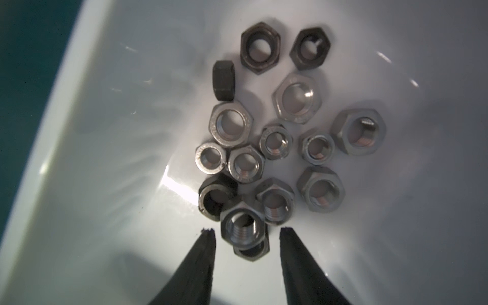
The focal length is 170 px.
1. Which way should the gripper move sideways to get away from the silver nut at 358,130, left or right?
left
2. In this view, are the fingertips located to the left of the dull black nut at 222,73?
nope
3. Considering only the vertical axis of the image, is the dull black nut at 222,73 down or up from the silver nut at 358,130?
up
